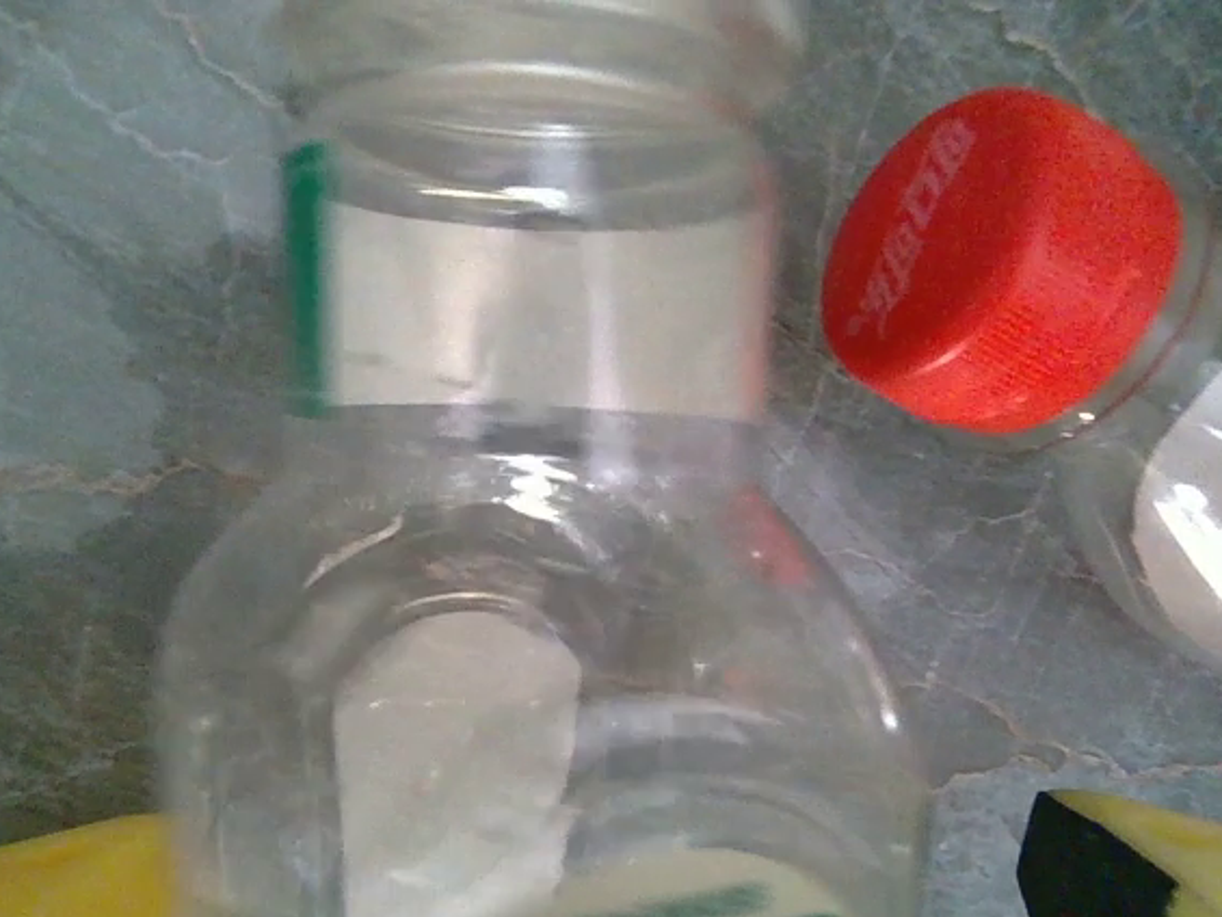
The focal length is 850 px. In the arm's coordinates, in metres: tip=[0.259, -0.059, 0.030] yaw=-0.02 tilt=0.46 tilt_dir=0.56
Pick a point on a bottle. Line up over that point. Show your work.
Bottle: at (409, 853)
Going straight down, the gripper lands at: (544, 753)
Gap right in the picture: about -0.021 m
Gap up in the picture: about 0.003 m
Picture right, in the arm's axes = (cos(yaw), sin(yaw)) = (cos(-0.02), sin(-0.02)) = (1.000, -0.020)
Picture up, in the arm's axes = (-sin(yaw), cos(yaw)) = (0.020, 1.000)
Move = gap right * picture right + gap up * picture up = -0.021 * (1.000, -0.020) + 0.003 * (0.020, 1.000) = (-0.021, 0.003) m
Goal = tip + move = (0.259, -0.059) + (-0.021, 0.003) = (0.238, -0.056) m
Length of the move = sqrt((-0.021)^2 + 0.003^2) = 0.021 m
Lined up already (within 0.02 m)? 0.021 >= 0.02, so no
